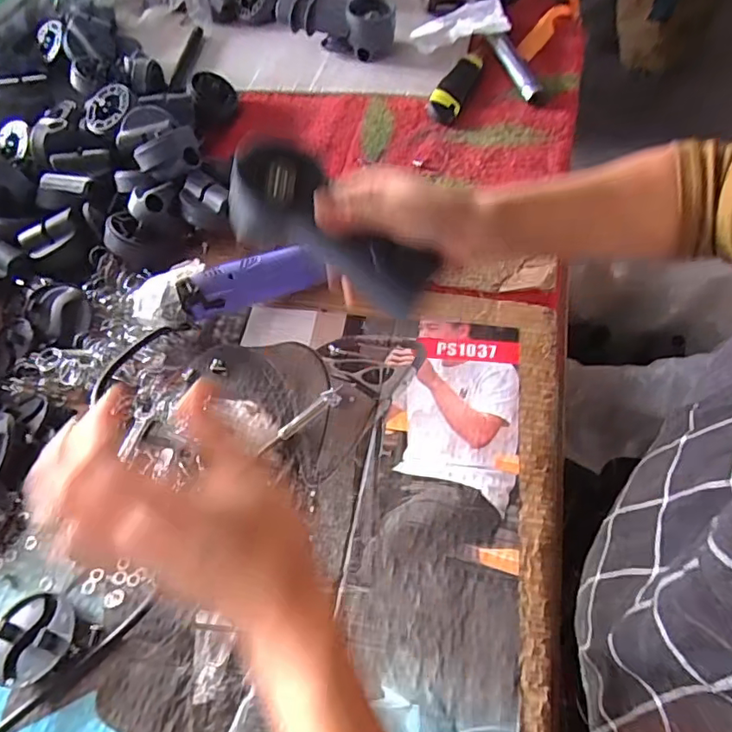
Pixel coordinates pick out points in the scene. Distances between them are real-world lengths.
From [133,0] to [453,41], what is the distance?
51.2 cm

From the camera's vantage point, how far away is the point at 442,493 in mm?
411

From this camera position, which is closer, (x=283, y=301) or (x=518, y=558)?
(x=518, y=558)

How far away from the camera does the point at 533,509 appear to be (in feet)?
1.31

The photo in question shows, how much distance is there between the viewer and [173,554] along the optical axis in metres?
0.23

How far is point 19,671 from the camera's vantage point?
1.141 feet

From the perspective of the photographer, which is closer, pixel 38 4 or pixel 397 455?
pixel 397 455

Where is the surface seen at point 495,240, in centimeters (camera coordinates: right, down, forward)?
(9.2, -8.9, 38.3)

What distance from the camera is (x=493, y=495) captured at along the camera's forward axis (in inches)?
15.94

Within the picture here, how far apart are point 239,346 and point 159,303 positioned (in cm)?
8.0

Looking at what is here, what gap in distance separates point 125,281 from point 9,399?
14.9 centimetres

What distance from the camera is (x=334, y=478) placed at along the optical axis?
42.7cm

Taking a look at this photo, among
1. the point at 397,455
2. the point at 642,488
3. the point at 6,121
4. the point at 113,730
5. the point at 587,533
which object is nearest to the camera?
the point at 642,488

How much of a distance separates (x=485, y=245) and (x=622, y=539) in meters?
0.21

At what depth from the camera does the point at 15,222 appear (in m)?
0.55

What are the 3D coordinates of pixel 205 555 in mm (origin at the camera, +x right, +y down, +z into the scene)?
(-68, 80, 230)

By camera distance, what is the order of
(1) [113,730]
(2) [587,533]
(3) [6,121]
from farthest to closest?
(3) [6,121], (2) [587,533], (1) [113,730]

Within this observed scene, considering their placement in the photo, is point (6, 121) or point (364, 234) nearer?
point (364, 234)

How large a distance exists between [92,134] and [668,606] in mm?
716

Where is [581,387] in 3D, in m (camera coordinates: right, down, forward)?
(0.290, 0.029, 0.732)

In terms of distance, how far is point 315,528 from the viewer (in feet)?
1.33

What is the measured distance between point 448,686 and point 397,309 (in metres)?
0.25

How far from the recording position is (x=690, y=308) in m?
0.92
